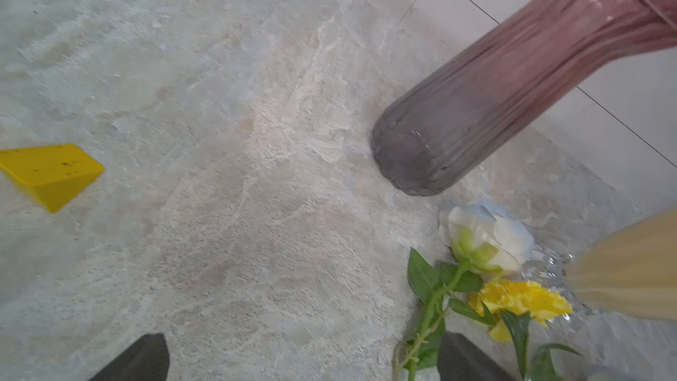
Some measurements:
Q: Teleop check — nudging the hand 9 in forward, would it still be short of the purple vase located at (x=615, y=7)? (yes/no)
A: No.
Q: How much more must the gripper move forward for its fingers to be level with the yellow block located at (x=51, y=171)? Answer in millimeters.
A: 94 mm.
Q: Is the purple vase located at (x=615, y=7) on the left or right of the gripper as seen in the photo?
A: Right.
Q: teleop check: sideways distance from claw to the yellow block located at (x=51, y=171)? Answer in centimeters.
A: 14.9 cm to the left.
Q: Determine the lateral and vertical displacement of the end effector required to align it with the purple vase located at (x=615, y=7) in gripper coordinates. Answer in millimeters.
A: 187 mm to the right / 93 mm up.
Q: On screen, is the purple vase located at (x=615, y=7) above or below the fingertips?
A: Above.
